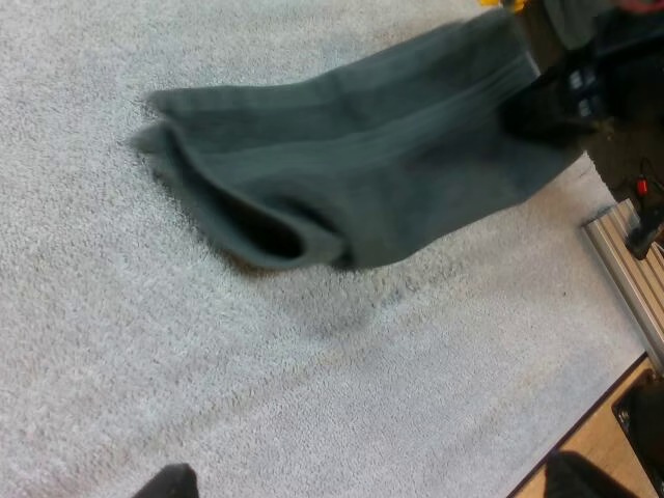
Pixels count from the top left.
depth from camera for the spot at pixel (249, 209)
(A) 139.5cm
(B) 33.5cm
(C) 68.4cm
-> B
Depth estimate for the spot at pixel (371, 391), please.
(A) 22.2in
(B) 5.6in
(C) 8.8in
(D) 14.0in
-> D
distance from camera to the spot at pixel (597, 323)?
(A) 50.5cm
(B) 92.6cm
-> A
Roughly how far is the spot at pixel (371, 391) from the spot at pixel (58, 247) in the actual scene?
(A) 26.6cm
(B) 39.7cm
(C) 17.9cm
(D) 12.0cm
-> C
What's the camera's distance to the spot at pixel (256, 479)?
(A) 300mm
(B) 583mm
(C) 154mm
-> A
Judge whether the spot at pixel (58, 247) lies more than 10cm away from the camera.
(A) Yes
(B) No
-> A
